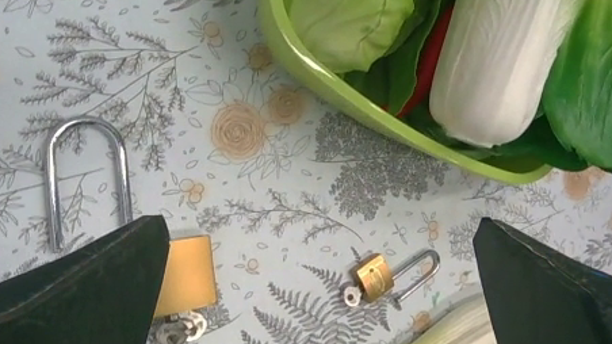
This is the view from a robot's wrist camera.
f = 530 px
The small padlock near (x=374, y=279), left of the hand or right of it? Answer: right
The bowl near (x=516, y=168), left of the hand or right of it? Answer: right
Give the depth of the bowl relative to the camera. Answer: about 15.7in
How far should I advance the hand so its fingertips are level with the small padlock near (x=374, y=279)? Answer: about 4.4in
